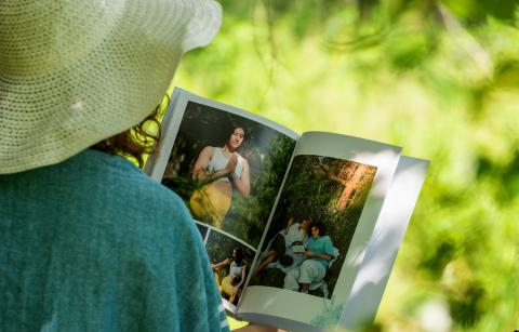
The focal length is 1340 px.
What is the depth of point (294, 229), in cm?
168.9
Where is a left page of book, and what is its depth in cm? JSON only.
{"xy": [223, 177], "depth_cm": 172.7}
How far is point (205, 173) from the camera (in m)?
1.728
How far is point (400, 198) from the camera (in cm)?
168.4
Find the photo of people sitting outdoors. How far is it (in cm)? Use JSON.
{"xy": [314, 225], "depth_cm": 168.0}
